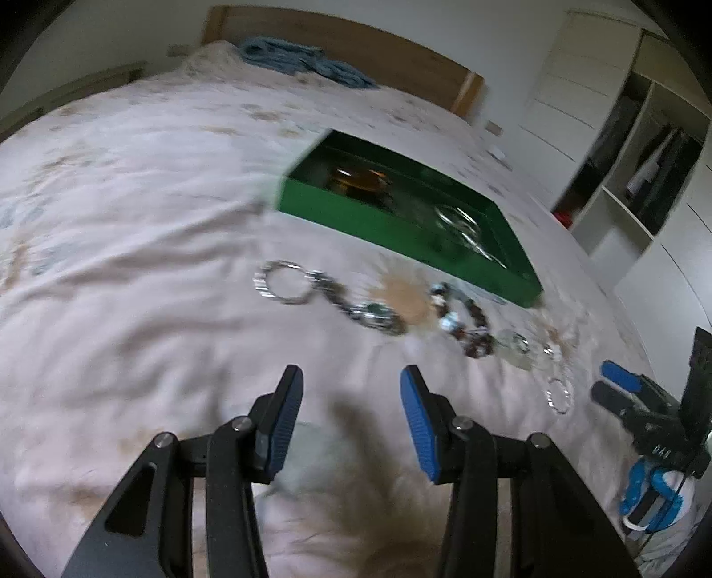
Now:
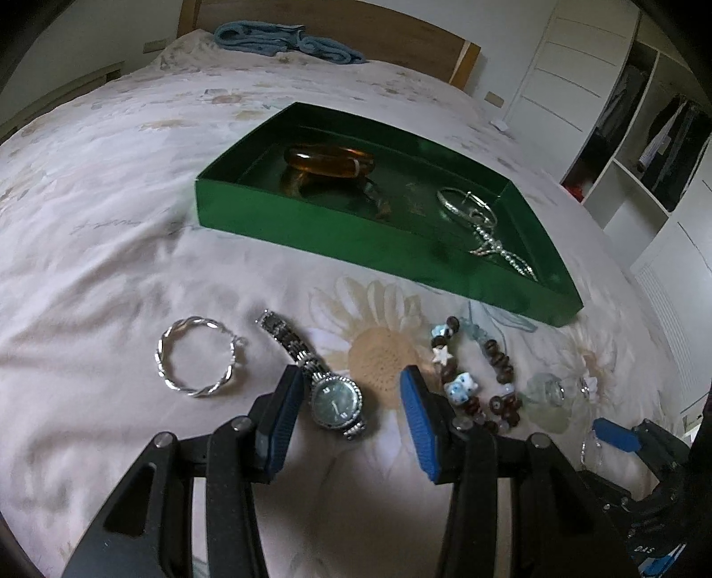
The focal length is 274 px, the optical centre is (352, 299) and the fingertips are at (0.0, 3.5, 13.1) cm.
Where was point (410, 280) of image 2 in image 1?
[415, 260]
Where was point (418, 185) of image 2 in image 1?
[420, 201]
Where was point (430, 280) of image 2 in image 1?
[428, 262]
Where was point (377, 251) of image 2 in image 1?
[395, 240]
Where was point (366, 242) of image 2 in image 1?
[389, 233]
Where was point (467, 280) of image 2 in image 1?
[454, 265]
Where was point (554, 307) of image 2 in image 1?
[519, 290]
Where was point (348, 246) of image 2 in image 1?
[378, 235]
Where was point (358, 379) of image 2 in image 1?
[389, 304]
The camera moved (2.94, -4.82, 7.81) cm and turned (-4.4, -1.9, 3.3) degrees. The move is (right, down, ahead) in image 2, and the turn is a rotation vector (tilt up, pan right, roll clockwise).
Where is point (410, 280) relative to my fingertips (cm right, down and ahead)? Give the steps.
Same point in image 1: (415, 260)
Lens distortion: small
Without the rotation = (415, 260) rotated by (4.4, 1.9, -3.3) degrees = (423, 234)
Parallax in y = 234 − 280 = -46 px
Pixels from centre = 234 − 299 = -65 px
Depth = (focal length × move down − pixels from centre × move ahead) / parallax = (274 × (-4.82) − (-65) × 7.81) / (-46) = (-1320.68 − (-507.65)) / (-46) = -813.03 / (-46) = 17.7 cm
Right of the camera = (x − centre x) × depth / focal length = (410 − 352) × 17.7 / 274 = 3.7 cm
Down from the camera = (y − centre y) × depth / focal length = (280 − 299) × 17.7 / 274 = -1.2 cm
From the fingertips = (right, down, depth) − fingertips = (3.7, -1.2, 17.7) − (0.0, 3.5, 13.1) = (3.7, -4.7, 4.6) cm
Between the fingers? no
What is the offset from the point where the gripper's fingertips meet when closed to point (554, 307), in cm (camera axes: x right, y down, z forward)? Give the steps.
Same point in image 1: (519, 290)
Lens distortion: too large to triangulate
Depth ≈ 17.4 cm
Right of the camera ≈ 16.0 cm
Down from the camera ≈ 0.7 cm
From the fingertips = (right, down, depth) − fingertips = (16.0, 0.7, 17.4) − (0.0, 3.5, 13.1) = (16.0, -2.8, 4.3) cm
Between the fingers? no
